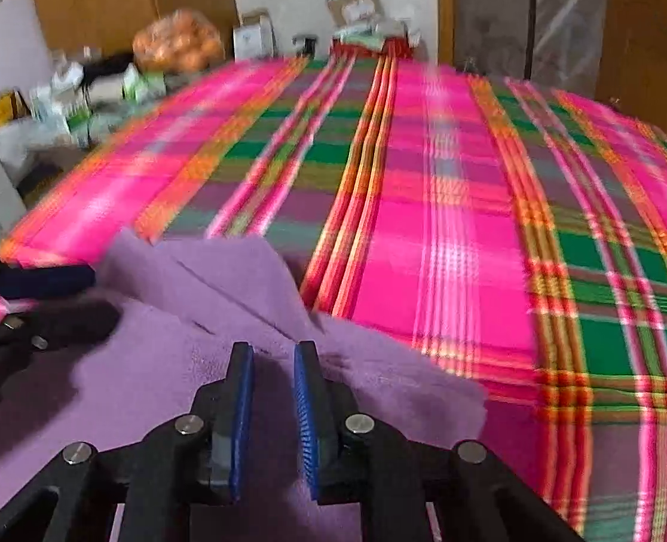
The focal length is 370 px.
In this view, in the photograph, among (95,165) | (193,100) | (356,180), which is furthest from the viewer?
(193,100)

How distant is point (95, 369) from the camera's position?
13.3 cm

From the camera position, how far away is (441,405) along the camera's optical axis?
12.7cm

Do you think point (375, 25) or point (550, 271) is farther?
point (375, 25)

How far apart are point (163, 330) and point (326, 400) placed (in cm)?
8.9

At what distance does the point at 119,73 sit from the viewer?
2.943 feet

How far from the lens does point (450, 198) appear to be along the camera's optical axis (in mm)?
249

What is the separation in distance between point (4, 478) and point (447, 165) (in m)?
0.351

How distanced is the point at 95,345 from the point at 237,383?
9.3cm

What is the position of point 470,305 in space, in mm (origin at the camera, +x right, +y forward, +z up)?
(73, 186, -19)

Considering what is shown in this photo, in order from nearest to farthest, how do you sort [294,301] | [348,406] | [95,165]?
[348,406] < [294,301] < [95,165]

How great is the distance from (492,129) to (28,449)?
0.432m

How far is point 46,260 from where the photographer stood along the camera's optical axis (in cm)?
22.2

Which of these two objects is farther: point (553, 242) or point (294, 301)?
point (553, 242)

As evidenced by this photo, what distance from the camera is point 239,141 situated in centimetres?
32.3

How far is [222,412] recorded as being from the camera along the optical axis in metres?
0.083

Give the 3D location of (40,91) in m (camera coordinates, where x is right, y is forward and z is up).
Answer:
(-0.917, 0.789, 0.584)

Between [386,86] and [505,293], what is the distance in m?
0.327

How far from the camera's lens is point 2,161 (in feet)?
3.120

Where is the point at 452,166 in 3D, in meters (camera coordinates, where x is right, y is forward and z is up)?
(0.098, 0.277, 0.082)

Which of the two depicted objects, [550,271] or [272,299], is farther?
[550,271]

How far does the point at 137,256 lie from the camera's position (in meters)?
0.182

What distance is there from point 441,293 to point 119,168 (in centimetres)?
31.4
